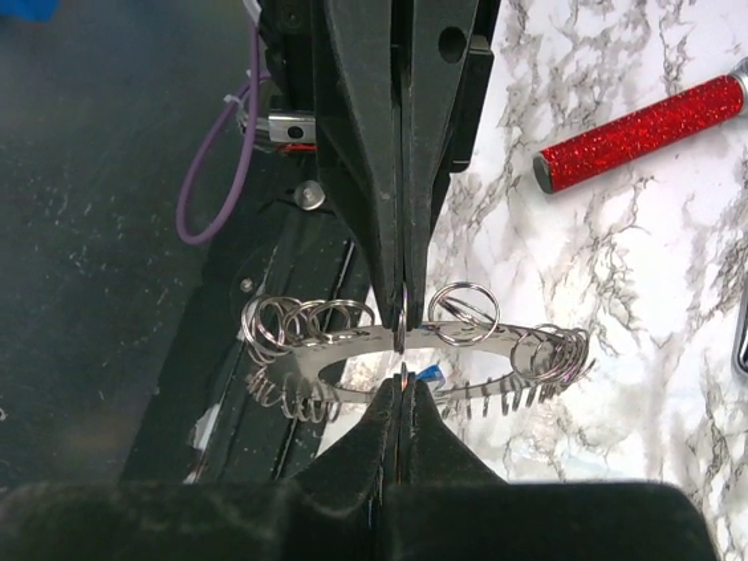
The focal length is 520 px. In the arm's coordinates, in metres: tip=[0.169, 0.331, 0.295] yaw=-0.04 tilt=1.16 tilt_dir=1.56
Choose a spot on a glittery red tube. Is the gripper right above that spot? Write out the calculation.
Glittery red tube: at (703, 106)
Spot straight below the gripper: (438, 446)
Offset right in the picture ≈ 0.234 m
Offset up in the picture ≈ 0.280 m
Picture right, in the arm's axes = (cos(yaw), sin(yaw)) = (cos(-0.04), sin(-0.04)) = (0.999, -0.040)
Picture up, in the arm's axes = (-sin(yaw), cos(yaw)) = (0.040, 0.999)
Move = offset right · picture right + offset up · picture up = 0.234 · (0.999, -0.040) + 0.280 · (0.040, 0.999) = (0.245, 0.270) m
New position = tip + move = (0.169, 0.331) + (0.245, 0.270) = (0.414, 0.601) m
Distance to move = √(0.245² + 0.270²) = 0.365 m
Lined up (within 0.02 m)? 0.365 ≥ 0.02, so no
